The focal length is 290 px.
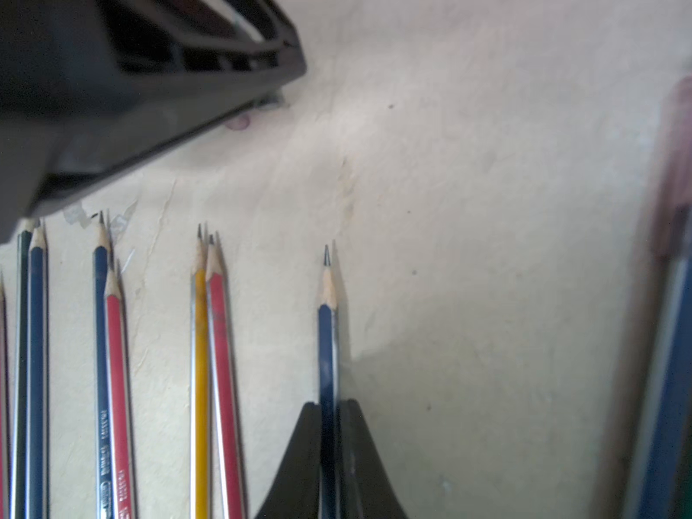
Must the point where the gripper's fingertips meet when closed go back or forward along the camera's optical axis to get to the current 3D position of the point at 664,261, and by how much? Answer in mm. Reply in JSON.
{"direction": "back", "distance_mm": 18}

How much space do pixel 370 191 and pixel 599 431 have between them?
88 millimetres

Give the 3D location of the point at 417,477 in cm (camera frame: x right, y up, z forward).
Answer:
(2.1, -6.2, 9.1)

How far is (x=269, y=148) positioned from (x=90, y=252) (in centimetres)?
11.2

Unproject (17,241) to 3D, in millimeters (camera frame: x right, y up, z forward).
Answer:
(-196, 10, 163)

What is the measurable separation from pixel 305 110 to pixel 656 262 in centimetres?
11.4

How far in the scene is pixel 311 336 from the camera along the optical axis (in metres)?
0.105

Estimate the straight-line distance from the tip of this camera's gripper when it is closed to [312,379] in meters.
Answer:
0.015

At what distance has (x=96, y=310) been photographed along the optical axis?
0.131m

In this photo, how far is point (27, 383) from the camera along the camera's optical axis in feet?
0.470

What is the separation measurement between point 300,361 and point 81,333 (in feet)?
0.404

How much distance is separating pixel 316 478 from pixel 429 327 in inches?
1.96

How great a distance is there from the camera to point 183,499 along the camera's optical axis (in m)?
0.115

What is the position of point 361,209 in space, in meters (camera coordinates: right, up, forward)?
(0.005, 0.016, 0.103)

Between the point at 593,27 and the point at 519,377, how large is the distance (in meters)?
0.095

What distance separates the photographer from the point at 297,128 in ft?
0.371

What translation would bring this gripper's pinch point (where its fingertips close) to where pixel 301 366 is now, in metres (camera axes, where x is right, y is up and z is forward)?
(-0.012, 0.014, 0.009)

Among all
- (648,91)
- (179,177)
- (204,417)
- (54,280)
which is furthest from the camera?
(54,280)

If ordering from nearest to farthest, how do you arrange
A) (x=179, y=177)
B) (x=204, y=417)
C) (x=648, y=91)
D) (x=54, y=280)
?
(x=648, y=91)
(x=204, y=417)
(x=179, y=177)
(x=54, y=280)

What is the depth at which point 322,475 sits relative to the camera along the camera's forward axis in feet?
0.306

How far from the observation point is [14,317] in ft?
0.523

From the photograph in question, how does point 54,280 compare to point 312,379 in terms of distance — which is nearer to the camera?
point 312,379

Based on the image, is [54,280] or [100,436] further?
[54,280]

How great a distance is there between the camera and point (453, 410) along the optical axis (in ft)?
0.294

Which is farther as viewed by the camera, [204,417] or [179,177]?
[179,177]

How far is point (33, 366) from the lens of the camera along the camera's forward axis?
14.3 cm

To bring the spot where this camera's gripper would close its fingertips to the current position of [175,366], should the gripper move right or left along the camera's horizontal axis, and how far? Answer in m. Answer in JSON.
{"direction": "left", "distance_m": 0.069}
